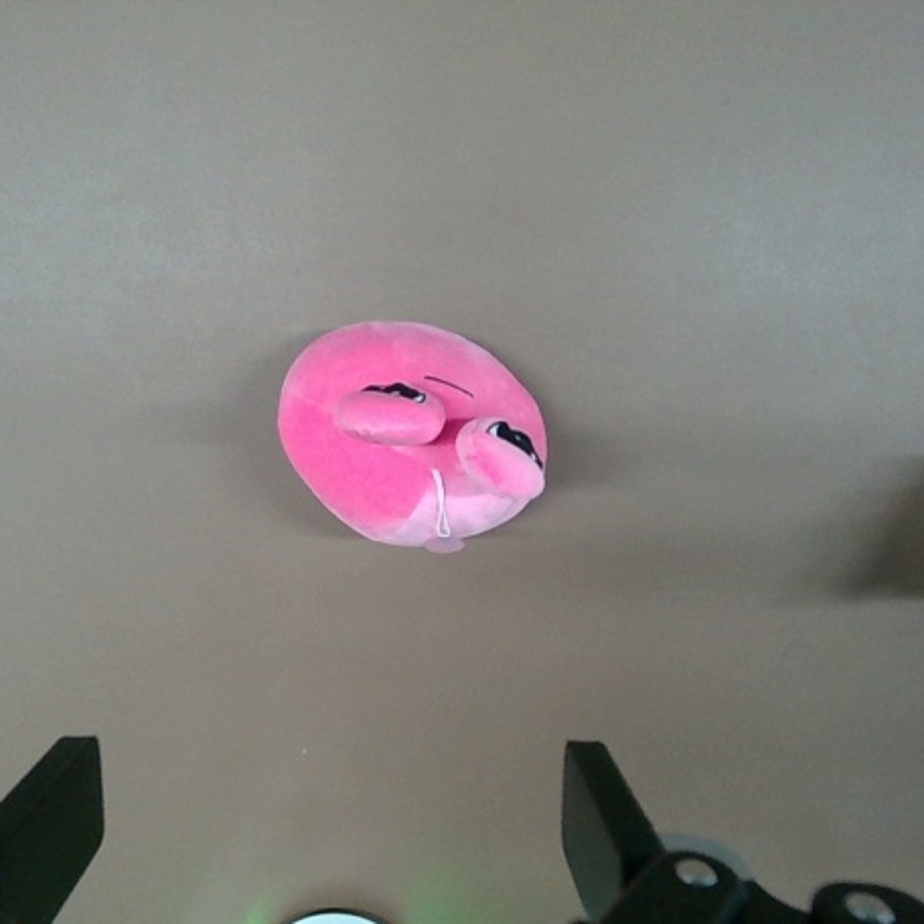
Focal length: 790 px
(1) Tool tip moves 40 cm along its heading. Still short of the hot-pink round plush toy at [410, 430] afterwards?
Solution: No.
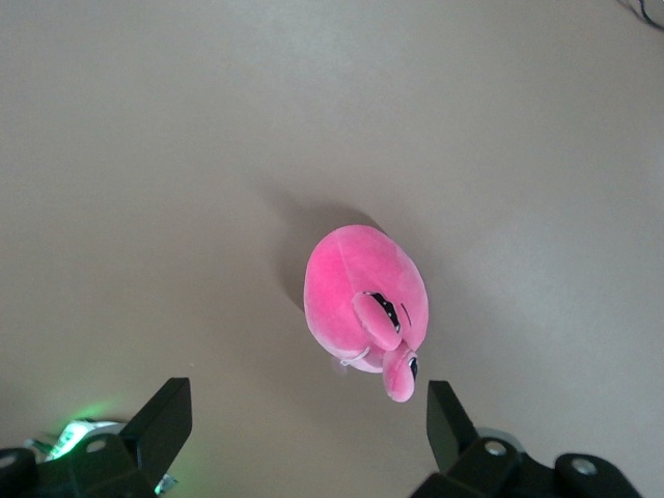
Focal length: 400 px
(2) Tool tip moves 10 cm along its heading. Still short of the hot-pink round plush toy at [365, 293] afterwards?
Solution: Yes.
